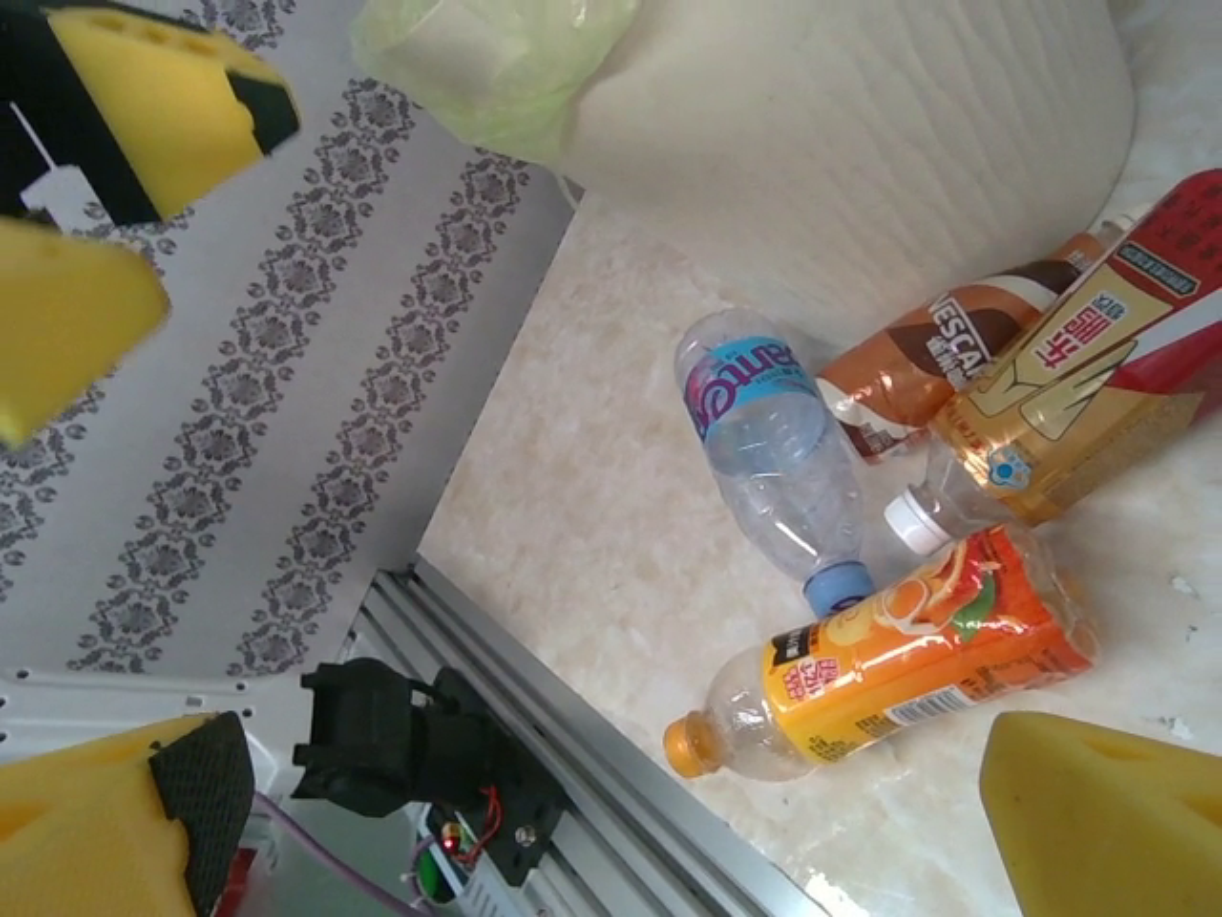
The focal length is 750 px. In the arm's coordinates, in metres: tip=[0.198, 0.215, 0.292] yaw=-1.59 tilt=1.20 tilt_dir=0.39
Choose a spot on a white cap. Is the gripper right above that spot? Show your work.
White cap: at (905, 514)
Going straight down, the gripper lands at: (1202, 874)
Error right in the picture ≈ -0.050 m
Error up in the picture ≈ 0.144 m
Picture right, in the arm's axes = (cos(yaw), sin(yaw)) = (cos(-1.59), sin(-1.59)) = (-0.019, -1.000)
Picture up, in the arm's axes = (-sin(yaw), cos(yaw)) = (1.000, -0.019)
Move = error right * picture right + error up * picture up = -0.050 * (-0.019, -1.000) + 0.144 * (1.000, -0.019) = (0.145, 0.047) m
Target = tip + move = (0.198, 0.215) + (0.145, 0.047) = (0.343, 0.262) m
Distance to move = sqrt(0.145^2 + 0.047^2) = 0.152 m
Lined up (within 0.02 m)? 0.152 >= 0.02, so no
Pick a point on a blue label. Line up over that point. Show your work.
Blue label: at (745, 371)
Going straight down, the gripper lands at: (1202, 874)
Error right in the picture ≈ -0.108 m
Error up in the picture ≈ 0.250 m
Picture right, in the arm's axes = (cos(yaw), sin(yaw)) = (cos(-1.59), sin(-1.59)) = (-0.019, -1.000)
Picture up, in the arm's axes = (-sin(yaw), cos(yaw)) = (1.000, -0.019)
Move = error right * picture right + error up * picture up = -0.108 * (-0.019, -1.000) + 0.250 * (1.000, -0.019) = (0.252, 0.103) m
Target = tip + move = (0.198, 0.215) + (0.252, 0.103) = (0.450, 0.318) m
Distance to move = sqrt(0.252^2 + 0.103^2) = 0.272 m
Lined up before the move (within 0.02 m)? 0.272 >= 0.02, so no
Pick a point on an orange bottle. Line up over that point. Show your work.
Orange bottle: at (982, 625)
Going straight down, the gripper lands at: (1202, 874)
Error right in the picture ≈ -0.027 m
Error up in the picture ≈ 0.082 m
Picture right, in the arm's axes = (cos(yaw), sin(yaw)) = (cos(-1.59), sin(-1.59)) = (-0.019, -1.000)
Picture up, in the arm's axes = (-sin(yaw), cos(yaw)) = (1.000, -0.019)
Move = error right * picture right + error up * picture up = -0.027 * (-0.019, -1.000) + 0.082 * (1.000, -0.019) = (0.083, 0.025) m
Target = tip + move = (0.198, 0.215) + (0.083, 0.025) = (0.281, 0.240) m
Distance to move = sqrt(0.083^2 + 0.025^2) = 0.087 m
Lined up before the move (within 0.02 m)? 0.087 >= 0.02, so no
